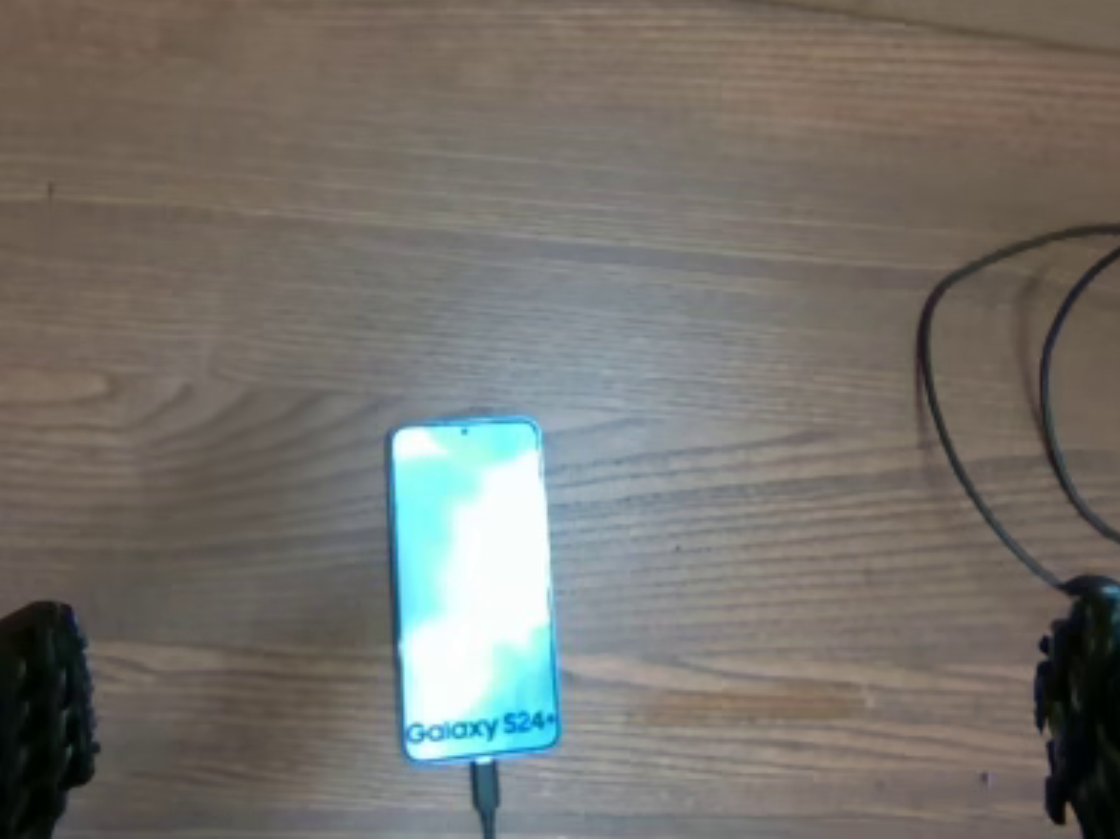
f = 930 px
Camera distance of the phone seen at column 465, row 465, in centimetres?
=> 46.4 cm
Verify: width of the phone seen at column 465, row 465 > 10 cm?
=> no
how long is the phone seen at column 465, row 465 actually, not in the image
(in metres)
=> 0.158 m
